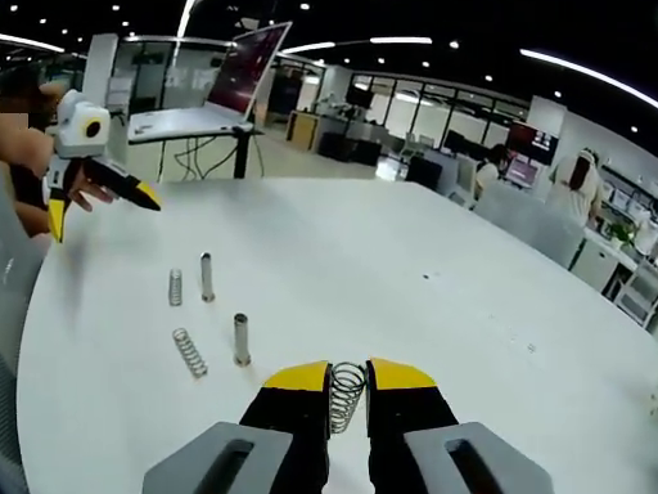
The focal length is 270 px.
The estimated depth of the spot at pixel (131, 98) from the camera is 3.71 m.
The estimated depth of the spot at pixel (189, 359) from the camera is 0.21 m.
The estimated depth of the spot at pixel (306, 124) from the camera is 4.78 m.
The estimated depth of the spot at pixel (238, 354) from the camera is 0.22 m.
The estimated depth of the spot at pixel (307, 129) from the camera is 4.82 m.
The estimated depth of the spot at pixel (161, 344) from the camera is 0.22 m.
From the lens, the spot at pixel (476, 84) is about 4.26 m away.
